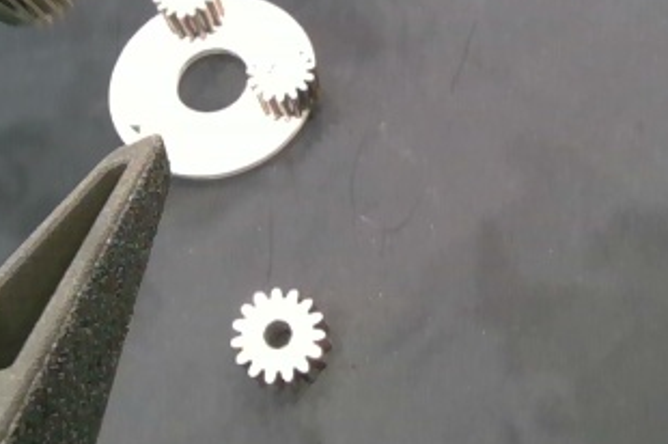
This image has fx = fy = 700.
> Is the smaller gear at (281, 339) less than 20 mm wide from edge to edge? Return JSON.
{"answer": false}
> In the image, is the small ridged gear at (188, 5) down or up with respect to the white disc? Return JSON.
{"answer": "up"}
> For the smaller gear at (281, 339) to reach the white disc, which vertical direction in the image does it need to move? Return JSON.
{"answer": "up"}
